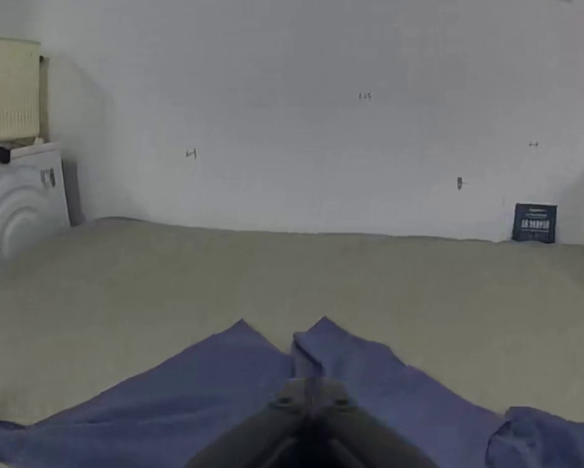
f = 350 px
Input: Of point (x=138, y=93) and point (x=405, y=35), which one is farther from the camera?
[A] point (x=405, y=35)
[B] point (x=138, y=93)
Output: B
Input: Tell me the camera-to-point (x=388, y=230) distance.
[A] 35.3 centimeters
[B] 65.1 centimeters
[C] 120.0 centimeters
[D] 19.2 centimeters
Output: C
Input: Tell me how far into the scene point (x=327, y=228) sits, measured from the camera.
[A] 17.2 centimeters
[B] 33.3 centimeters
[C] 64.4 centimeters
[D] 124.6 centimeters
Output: D
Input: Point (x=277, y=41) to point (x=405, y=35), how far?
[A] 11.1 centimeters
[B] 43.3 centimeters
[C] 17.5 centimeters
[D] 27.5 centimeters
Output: B
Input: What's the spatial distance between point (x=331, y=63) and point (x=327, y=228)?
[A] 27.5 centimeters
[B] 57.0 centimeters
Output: B
